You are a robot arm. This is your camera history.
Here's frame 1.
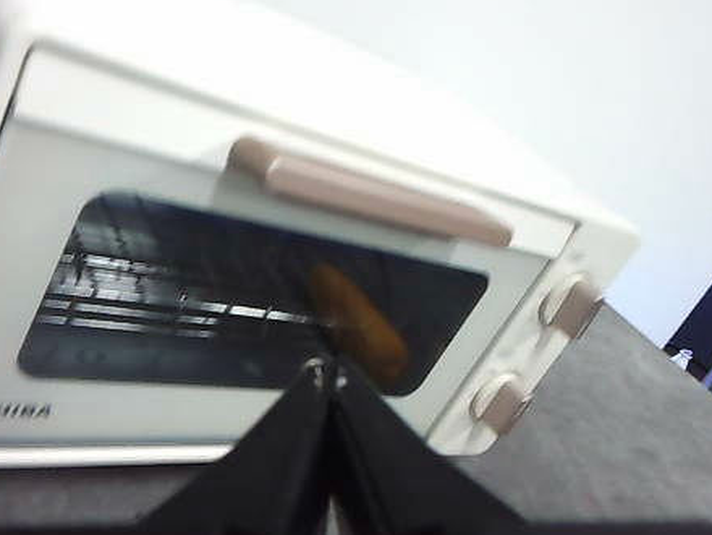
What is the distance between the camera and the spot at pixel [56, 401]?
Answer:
11.6 inches
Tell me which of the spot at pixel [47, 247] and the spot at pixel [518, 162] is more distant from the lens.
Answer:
The spot at pixel [518, 162]
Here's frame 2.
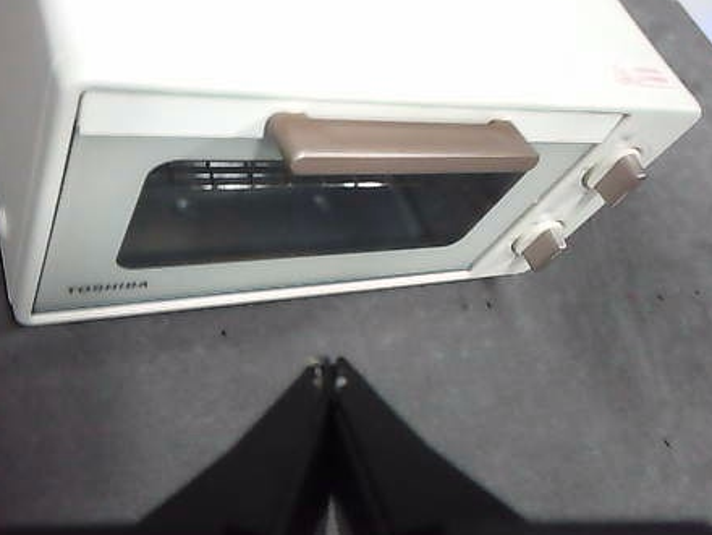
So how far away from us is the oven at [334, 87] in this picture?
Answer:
11.7 inches
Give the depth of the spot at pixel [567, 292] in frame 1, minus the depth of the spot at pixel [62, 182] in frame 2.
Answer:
5.2 inches
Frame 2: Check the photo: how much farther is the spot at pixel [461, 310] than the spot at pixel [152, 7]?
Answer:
10.6 inches
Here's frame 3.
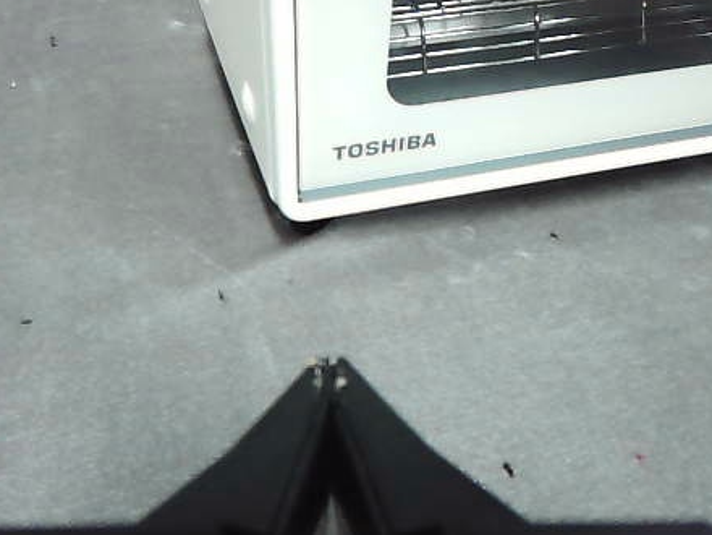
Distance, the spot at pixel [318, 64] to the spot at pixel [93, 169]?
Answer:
6.1 inches
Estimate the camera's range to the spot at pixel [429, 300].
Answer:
11.4 inches
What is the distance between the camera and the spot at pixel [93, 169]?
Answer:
13.6 inches
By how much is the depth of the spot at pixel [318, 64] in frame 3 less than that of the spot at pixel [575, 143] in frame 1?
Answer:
35.2 inches
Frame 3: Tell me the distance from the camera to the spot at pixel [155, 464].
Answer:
9.1 inches
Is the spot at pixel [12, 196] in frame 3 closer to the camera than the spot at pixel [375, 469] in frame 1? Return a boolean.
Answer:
False
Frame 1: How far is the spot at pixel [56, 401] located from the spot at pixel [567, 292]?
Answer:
10.8 inches
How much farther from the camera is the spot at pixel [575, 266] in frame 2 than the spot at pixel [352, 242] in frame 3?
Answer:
12.6 inches
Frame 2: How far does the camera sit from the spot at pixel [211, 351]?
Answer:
17.3 inches
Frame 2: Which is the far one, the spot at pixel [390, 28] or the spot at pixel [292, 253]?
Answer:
The spot at pixel [292, 253]
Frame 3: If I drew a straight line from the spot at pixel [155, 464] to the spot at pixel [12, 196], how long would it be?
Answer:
6.4 inches
